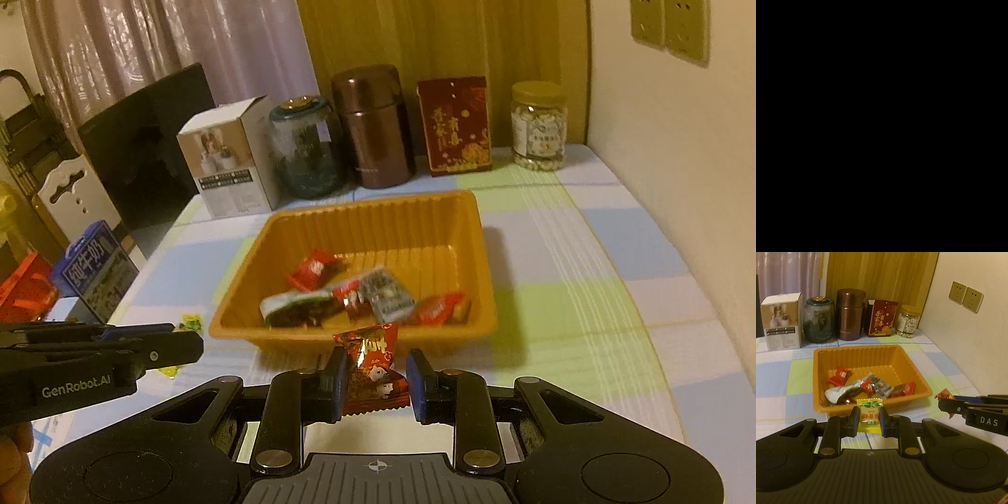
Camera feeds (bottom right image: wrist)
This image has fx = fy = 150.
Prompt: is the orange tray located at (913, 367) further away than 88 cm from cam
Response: nope

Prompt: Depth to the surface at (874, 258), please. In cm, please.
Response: That's 43.0 cm.

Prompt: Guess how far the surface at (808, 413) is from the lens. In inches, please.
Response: Depth: 11.7 in.

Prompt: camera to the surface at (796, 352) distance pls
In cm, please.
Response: Close to 43.6 cm.

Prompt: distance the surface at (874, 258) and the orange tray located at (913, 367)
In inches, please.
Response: I get 18.0 in.

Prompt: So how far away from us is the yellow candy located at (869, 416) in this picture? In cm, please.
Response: Its depth is about 15.0 cm.

